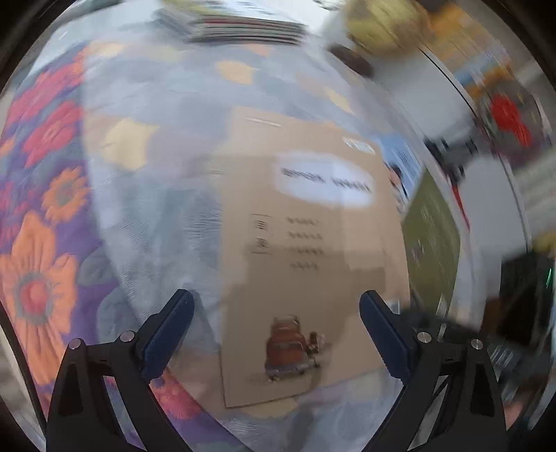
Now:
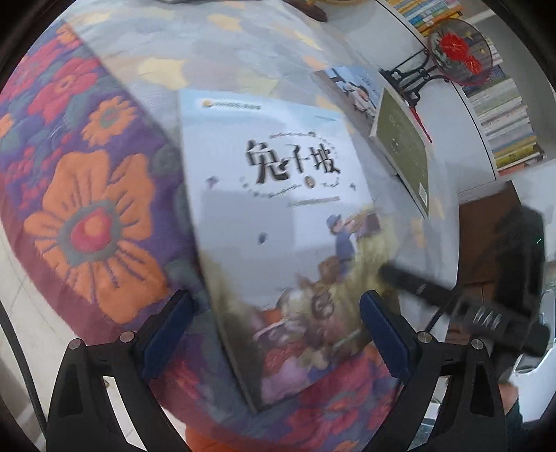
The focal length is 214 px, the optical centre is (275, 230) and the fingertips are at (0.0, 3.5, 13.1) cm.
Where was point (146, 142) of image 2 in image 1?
[84, 240]
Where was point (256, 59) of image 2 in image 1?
[248, 126]
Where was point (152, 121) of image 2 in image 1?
[93, 215]
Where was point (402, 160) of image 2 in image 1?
[423, 273]
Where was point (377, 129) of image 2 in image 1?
[402, 229]
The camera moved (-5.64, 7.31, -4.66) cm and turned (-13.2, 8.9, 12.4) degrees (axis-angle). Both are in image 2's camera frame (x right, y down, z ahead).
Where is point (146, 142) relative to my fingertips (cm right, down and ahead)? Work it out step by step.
In image 1: (84, 240)
Lens distortion: too large to triangulate
Depth: about 11.6 cm
Right of the camera: about -8.7 cm
Down from the camera: about -6.0 cm
From the fingertips = (right, down, depth) - fingertips = (-8.7, -6.0, 11.6) - (0.0, 3.5, 13.1) = (-8.7, -9.5, -1.5) cm
Between the fingers? no
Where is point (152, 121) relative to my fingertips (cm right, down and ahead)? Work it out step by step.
In image 1: (93, 215)
Lens distortion: too large to triangulate
Depth: about 11.9 cm
Right of the camera: about -8.8 cm
Down from the camera: about -7.8 cm
From the fingertips = (right, down, depth) - fingertips = (-8.8, -7.8, 11.9) - (0.0, 3.5, 13.1) = (-8.8, -11.3, -1.2) cm
Between the fingers? no
